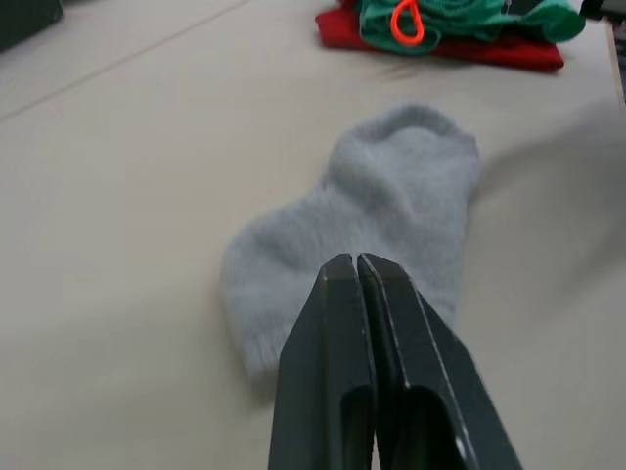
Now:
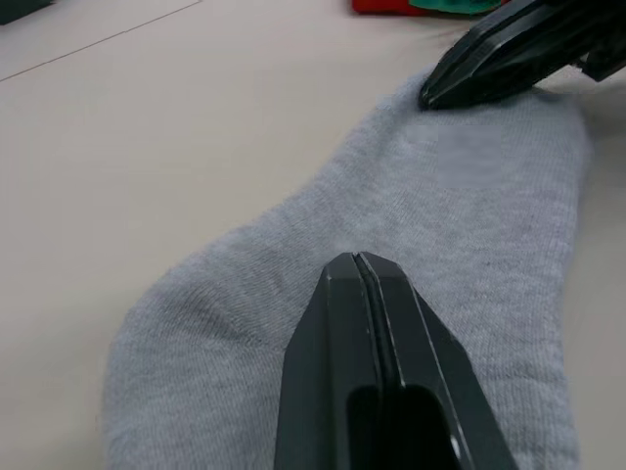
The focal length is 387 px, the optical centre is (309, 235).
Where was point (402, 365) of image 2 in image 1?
on the gripper
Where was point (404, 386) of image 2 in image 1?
on the gripper
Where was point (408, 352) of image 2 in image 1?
on the gripper
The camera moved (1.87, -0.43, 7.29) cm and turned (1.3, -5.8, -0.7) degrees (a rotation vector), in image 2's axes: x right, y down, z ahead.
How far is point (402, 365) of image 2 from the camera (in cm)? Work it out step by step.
Same point in image 1: it moves with the camera, so can't triangulate
Estimated depth ≈ 5.8 cm
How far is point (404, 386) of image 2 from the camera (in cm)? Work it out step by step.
Same point in image 1: it moves with the camera, so can't triangulate
Estimated depth ≈ 5.6 cm
